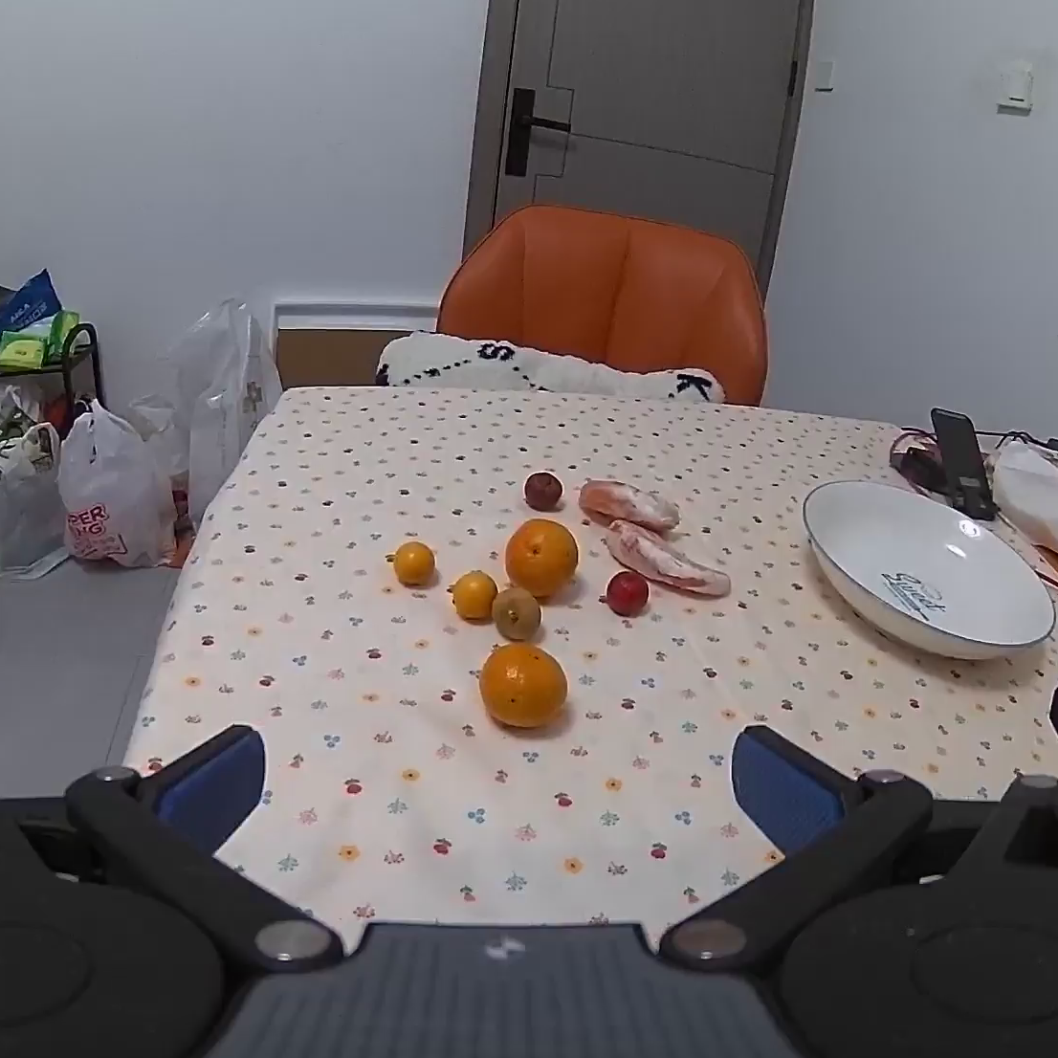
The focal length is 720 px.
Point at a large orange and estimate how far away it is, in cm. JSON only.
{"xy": [539, 551], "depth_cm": 39.6}
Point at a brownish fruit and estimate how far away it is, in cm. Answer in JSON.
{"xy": [544, 491], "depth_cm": 49.3}
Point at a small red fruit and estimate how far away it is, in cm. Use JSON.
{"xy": [629, 590], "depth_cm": 40.4}
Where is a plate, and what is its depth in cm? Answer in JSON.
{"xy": [916, 568], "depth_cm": 47.9}
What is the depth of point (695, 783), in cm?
30.6
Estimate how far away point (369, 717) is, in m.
0.322
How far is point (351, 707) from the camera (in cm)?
32.6
